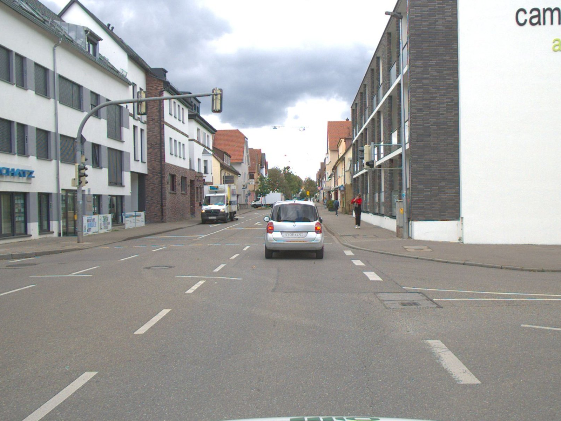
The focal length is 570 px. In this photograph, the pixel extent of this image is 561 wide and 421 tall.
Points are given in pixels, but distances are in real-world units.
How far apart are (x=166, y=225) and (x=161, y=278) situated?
2931 centimetres

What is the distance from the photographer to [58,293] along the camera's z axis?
1006 centimetres

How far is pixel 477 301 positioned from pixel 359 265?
530cm

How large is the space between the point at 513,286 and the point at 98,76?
28546 mm

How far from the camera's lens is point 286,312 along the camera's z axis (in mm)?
7898

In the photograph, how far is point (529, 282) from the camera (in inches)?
429

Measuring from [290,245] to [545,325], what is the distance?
28.5 feet

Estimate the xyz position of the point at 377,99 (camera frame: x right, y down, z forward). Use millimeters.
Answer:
(5457, -5996, 31785)

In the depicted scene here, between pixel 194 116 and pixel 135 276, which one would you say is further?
pixel 194 116

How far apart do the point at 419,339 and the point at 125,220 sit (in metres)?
29.5

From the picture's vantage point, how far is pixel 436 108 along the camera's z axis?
20.7 m

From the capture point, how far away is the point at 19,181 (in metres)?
23.9

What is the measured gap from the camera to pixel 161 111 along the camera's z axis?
4300 centimetres

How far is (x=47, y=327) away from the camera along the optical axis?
722 cm

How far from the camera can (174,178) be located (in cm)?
4673

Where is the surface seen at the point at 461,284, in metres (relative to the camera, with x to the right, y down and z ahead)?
(3.40, 1.32, 10.50)

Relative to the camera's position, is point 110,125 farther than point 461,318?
Yes

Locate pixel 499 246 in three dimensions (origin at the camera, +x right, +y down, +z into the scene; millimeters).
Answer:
(7401, 1150, 18869)

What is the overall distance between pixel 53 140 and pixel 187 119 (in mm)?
25114

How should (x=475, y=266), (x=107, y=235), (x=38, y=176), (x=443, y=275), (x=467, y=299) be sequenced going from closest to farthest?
(x=467, y=299) → (x=443, y=275) → (x=475, y=266) → (x=38, y=176) → (x=107, y=235)

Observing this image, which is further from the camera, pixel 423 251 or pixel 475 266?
pixel 423 251

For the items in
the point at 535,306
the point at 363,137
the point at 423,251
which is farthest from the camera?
the point at 363,137

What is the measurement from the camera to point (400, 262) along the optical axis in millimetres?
14843
